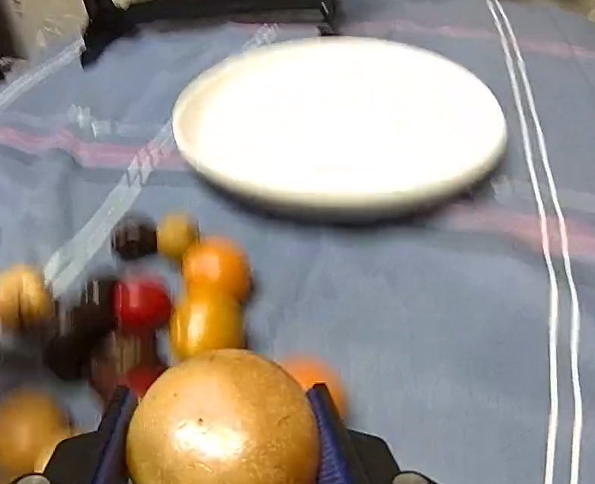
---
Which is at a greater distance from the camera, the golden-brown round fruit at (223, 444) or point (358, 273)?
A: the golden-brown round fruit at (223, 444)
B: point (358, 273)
B

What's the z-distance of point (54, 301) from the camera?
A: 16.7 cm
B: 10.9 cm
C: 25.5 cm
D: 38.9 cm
C

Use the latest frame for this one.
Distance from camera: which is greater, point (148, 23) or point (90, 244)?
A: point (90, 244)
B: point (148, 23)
B

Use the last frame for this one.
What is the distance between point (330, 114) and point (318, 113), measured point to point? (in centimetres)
1.1 cm

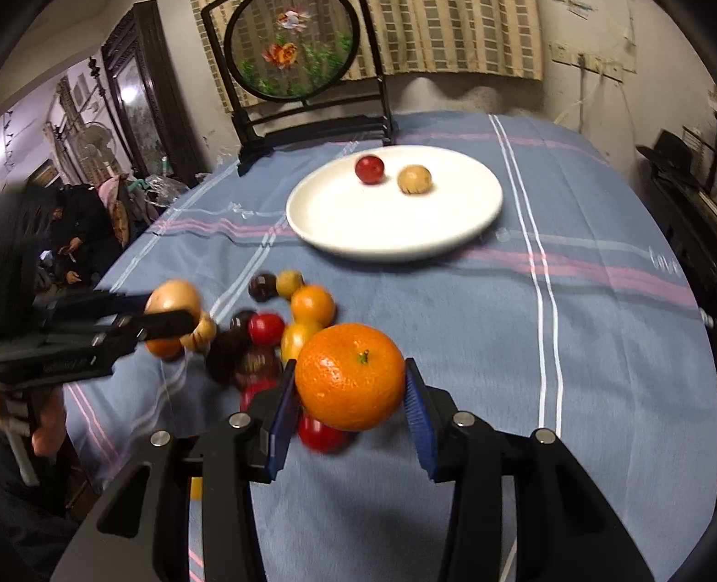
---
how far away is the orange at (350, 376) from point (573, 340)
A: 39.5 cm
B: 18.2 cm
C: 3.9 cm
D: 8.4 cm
B

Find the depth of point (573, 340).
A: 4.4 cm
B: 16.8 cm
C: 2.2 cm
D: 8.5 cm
B

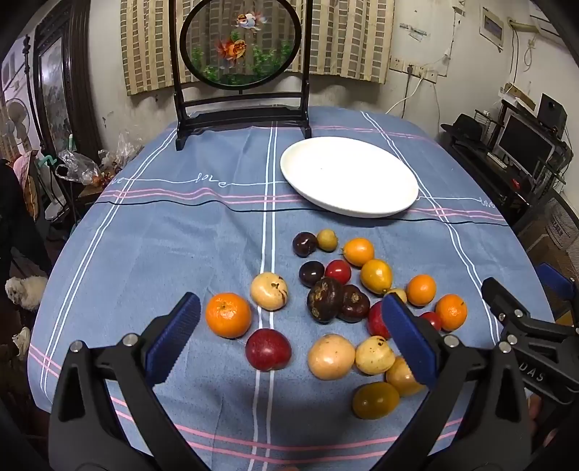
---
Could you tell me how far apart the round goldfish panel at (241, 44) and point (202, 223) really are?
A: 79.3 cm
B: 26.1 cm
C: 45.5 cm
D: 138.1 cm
C

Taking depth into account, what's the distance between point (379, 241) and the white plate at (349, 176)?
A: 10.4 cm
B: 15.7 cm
B

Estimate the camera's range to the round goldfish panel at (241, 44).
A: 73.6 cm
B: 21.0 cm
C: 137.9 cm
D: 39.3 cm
D

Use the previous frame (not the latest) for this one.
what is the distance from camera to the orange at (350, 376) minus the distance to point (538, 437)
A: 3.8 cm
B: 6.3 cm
A

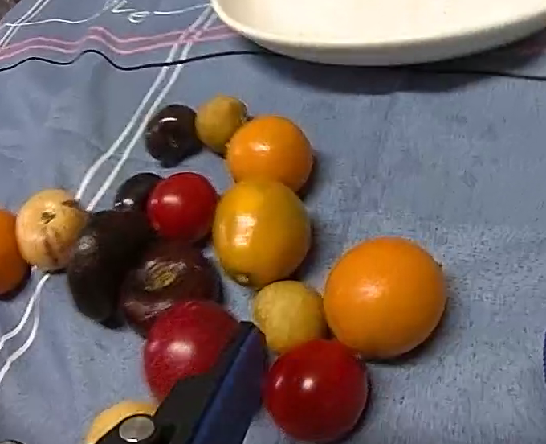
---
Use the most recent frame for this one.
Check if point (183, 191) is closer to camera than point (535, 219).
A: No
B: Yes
A

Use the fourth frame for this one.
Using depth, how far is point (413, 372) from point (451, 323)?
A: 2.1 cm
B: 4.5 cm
A

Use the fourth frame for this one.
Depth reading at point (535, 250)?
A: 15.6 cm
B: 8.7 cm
A

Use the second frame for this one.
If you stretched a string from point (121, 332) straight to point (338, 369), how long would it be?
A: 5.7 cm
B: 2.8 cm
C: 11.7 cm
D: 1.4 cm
C

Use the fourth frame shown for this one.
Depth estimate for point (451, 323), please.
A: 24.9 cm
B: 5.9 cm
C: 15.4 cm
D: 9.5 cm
C

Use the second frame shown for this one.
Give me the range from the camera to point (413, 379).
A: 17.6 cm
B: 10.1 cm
B

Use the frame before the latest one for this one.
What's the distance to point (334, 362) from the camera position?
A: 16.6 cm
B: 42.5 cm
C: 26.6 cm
A

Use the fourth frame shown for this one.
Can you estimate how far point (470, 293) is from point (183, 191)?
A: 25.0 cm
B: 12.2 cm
B

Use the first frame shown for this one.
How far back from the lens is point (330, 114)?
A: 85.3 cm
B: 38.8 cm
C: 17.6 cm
B

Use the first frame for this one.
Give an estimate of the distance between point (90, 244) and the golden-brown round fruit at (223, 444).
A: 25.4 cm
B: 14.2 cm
A

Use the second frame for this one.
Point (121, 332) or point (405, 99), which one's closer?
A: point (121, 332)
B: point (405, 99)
A

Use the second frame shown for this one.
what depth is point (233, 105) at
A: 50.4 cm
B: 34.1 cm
A

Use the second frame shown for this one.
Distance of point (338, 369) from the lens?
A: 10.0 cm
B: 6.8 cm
A

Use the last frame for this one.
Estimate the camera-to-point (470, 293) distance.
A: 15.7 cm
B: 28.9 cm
A

